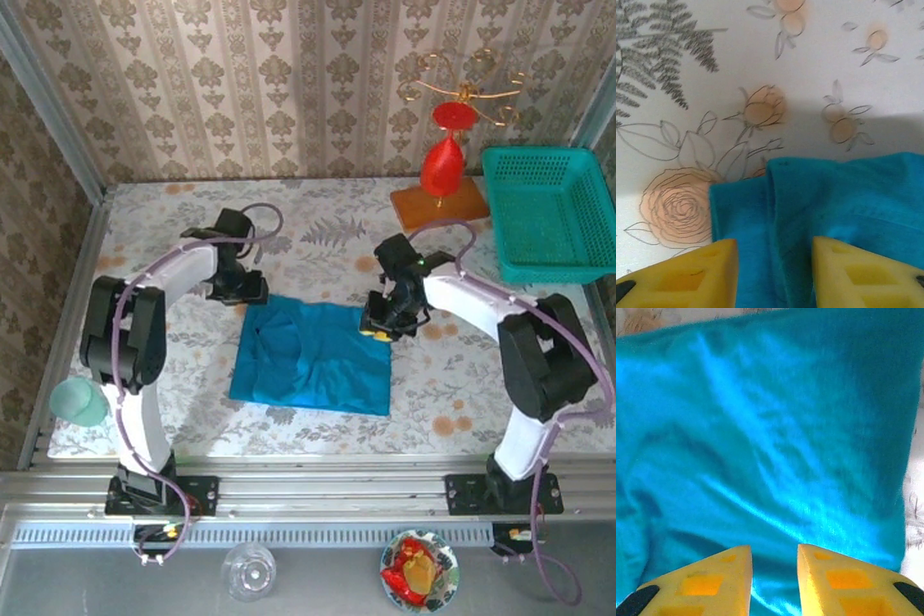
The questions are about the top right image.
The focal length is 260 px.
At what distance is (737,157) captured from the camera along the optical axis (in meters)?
0.117

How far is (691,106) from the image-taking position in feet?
0.353

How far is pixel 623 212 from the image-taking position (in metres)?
0.114

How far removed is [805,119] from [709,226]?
6.7 cm

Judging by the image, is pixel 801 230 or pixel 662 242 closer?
pixel 801 230

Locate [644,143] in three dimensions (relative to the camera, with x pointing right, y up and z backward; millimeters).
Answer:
(-52, 4, -108)

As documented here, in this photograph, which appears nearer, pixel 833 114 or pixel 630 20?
pixel 630 20

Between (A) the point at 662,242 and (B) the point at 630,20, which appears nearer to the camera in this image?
(B) the point at 630,20

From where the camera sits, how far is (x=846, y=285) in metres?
0.061

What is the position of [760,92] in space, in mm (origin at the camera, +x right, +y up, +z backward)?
(-4, 26, -112)

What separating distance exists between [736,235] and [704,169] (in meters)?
0.032

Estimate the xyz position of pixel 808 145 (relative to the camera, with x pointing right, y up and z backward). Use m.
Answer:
(0.018, 0.004, -0.122)

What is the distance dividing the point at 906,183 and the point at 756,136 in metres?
0.065

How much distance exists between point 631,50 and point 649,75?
0.034 ft

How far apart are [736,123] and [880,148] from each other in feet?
0.238

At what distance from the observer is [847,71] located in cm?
11.7

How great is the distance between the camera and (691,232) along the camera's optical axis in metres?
0.122

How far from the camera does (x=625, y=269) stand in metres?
0.121

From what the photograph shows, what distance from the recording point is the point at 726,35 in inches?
4.06

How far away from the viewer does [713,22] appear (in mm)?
101

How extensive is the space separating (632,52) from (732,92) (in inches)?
1.58
